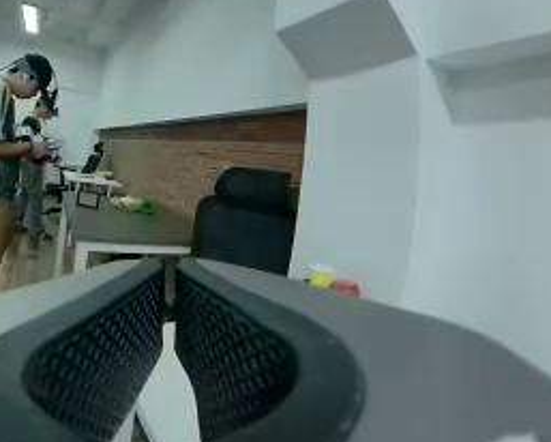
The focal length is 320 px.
1. In the actual world, pixel [333, 46] is how far from pixel [76, 46] in meters?
5.57
2. checking depth order, pixel [108, 181] or pixel [453, 215] nearer the camera?
pixel [453, 215]
3. Given pixel [333, 46] and pixel [118, 177], return the one closer to the camera.
pixel [333, 46]
4. Now determine: pixel [153, 187] or pixel [76, 46], which is farther from the camera?
pixel [76, 46]
5. How far is pixel [108, 181] away from pixel [118, 177] in meters?
0.50
6. How far into the scene is pixel [31, 237], counting from the camera in meters?
3.09
7. Measure pixel [153, 187] to pixel [453, 215], straight line. I need it in meters.
2.54
